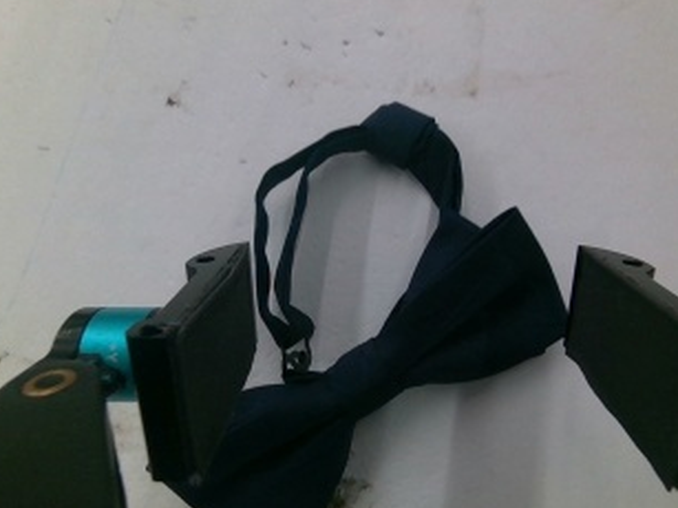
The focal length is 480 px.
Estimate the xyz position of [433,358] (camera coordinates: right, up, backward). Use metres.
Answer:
(0.027, -0.029, -0.133)

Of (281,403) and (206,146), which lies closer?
(281,403)

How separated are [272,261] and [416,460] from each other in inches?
3.18

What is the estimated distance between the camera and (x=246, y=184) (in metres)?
0.183

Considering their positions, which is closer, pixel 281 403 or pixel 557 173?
pixel 281 403

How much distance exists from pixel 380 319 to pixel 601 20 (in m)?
0.140

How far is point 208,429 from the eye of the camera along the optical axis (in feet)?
0.260

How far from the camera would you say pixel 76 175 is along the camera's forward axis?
198 mm

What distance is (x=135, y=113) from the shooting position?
0.661 ft

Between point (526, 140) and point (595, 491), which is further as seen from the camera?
point (526, 140)

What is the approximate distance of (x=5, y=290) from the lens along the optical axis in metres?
0.189

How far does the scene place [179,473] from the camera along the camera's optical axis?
0.242 feet

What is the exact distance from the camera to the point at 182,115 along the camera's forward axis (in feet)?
0.646

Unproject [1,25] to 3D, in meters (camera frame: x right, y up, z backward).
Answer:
(-0.157, 0.107, -0.231)

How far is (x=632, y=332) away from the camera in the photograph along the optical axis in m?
0.079

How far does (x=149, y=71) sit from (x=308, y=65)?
0.228 feet

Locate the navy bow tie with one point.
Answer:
(427, 330)

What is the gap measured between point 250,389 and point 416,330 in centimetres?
4.9
